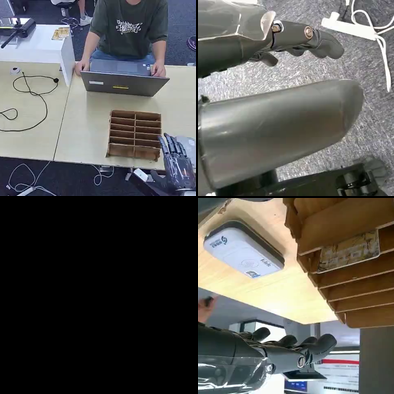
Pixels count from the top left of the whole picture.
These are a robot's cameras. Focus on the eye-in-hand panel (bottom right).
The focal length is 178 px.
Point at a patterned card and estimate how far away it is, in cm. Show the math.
Position in the image: (349, 250)
Opposite edges: (319, 259), (378, 243)
Span in the image = sqrt((378 - 319)^2 + (259 - 243)^2) = 61 px
True span: about 5.3 cm
Distance from the camera = focal length * true span / span in the image = 178 * 5.3 / 61 = 15.5 cm
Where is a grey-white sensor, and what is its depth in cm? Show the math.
Position in the image: (243, 250)
Opposite edges: (212, 230), (279, 270)
Span in the image = sqrt((279 - 212)^2 + (270 - 230)^2) = 78 px
True span: about 12.6 cm
Distance from the camera = focal length * true span / span in the image = 178 * 12.6 / 78 = 28.8 cm
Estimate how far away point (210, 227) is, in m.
0.274
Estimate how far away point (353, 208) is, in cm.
17.5
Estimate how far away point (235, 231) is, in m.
0.250
